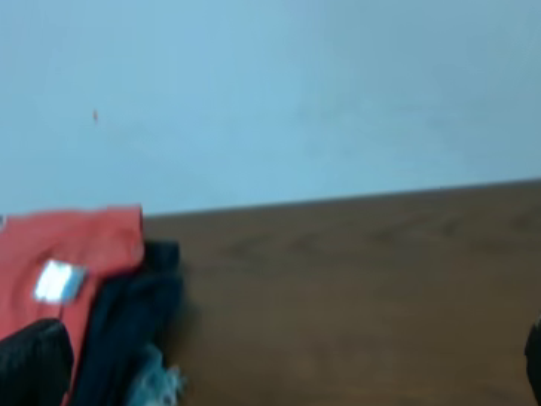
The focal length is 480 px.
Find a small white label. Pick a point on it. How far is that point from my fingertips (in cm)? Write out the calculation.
Where the fingertips would meet: pixel (296, 342), depth: about 9.5 cm
Small white label: pixel (61, 277), depth: about 39.1 cm
Forward = object depth - fingertip depth = 39.1 - 9.5 = 29.6 cm
Right of the fingertips: about -19.4 cm
Down from the fingertips: about 5.2 cm
Total distance = sqrt(forward^2 + right^2 + down^2) = sqrt(29.6^2 + (-19.4)^2 + 5.2^2) = 35.8 cm
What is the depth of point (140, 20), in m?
0.586
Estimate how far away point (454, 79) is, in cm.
66.4
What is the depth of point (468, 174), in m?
0.745
